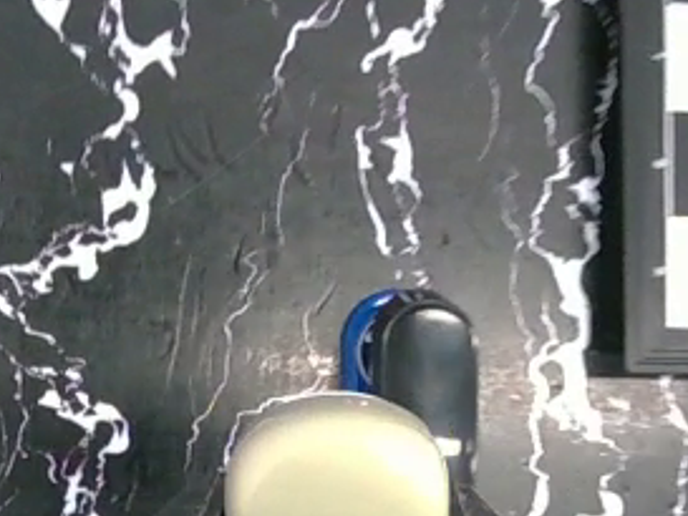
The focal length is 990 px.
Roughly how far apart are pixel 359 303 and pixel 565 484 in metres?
0.093

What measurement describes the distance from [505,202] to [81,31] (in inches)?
5.94

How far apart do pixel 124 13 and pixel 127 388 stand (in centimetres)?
12.3

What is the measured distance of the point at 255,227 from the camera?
330 mm

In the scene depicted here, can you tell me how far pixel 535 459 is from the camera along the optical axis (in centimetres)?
32.8

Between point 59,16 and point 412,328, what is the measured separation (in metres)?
0.160

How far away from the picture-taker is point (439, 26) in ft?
1.140

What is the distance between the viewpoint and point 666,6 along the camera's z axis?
336 mm

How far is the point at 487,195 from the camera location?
0.340 metres

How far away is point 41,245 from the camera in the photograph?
1.053 feet

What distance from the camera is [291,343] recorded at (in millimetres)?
325

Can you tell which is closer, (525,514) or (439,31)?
(525,514)

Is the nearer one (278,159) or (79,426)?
(79,426)

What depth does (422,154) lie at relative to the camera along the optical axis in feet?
1.115

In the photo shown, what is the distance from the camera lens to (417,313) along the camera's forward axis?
273 millimetres

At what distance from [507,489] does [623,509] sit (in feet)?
0.136

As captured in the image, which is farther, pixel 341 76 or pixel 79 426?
pixel 341 76

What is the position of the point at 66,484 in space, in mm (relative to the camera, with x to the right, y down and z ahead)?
(-89, 72, 310)

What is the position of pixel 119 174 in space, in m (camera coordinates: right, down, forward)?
(-0.073, -0.026, 0.327)

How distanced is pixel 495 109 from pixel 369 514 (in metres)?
0.249

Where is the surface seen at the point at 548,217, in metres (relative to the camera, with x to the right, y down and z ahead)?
(0.070, -0.013, 0.341)
